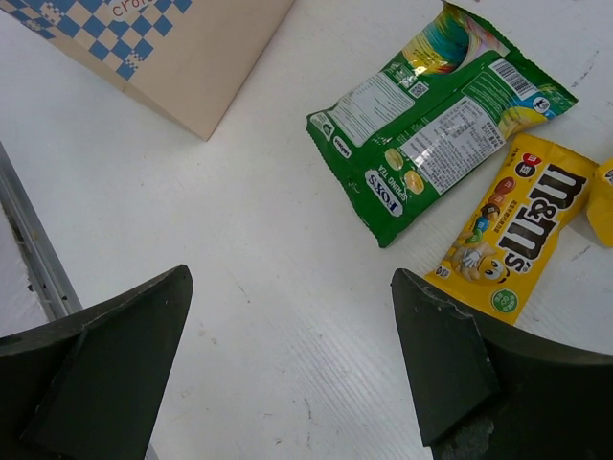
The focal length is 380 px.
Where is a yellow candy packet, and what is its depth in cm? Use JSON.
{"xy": [492, 267], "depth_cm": 25.7}
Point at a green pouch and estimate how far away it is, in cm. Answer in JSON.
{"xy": [409, 133], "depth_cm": 28.6}
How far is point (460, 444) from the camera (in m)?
0.087
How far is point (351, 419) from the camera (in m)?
0.283
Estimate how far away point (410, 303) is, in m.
0.127
